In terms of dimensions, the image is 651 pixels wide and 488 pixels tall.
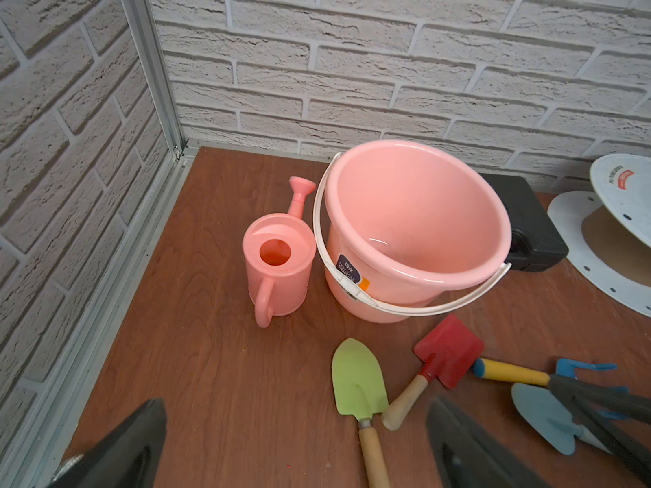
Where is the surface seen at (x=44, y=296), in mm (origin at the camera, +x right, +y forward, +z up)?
(-368, 320, -64)

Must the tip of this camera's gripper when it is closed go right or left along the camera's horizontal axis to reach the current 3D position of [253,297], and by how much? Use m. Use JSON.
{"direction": "left", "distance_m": 0.097}

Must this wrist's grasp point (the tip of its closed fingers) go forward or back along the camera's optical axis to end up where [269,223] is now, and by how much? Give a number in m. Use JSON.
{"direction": "forward", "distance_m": 0.271}

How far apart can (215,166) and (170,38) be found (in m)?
0.228

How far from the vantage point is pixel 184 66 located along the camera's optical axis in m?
0.533

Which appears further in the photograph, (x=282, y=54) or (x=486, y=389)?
(x=282, y=54)

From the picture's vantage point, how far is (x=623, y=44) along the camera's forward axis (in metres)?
0.506

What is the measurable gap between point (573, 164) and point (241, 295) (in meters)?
0.770

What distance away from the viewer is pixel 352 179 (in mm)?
395

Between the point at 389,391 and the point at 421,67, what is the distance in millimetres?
525

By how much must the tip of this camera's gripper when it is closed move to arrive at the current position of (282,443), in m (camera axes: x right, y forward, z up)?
(-0.046, 0.240, -0.181)

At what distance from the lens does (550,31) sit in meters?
0.493

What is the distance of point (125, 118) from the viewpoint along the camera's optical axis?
0.444 meters

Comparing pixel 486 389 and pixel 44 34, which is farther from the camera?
pixel 486 389

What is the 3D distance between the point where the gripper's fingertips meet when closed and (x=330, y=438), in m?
0.312

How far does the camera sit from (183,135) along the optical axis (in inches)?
24.55

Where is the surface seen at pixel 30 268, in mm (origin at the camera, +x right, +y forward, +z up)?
(-361, 297, -27)

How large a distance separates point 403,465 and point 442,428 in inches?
13.29

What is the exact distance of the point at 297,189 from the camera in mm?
408

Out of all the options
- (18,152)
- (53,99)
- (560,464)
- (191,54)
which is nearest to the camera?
(18,152)

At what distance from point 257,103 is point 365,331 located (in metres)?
0.488

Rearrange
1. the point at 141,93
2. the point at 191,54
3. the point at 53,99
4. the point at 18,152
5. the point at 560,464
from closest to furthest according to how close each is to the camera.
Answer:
1. the point at 18,152
2. the point at 53,99
3. the point at 560,464
4. the point at 141,93
5. the point at 191,54

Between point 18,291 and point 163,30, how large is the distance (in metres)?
0.470

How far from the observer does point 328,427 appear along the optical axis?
35.3cm

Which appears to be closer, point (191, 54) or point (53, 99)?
point (53, 99)

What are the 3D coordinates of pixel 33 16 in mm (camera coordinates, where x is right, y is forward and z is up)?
(-325, 277, 238)

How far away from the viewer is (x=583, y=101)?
0.577 meters
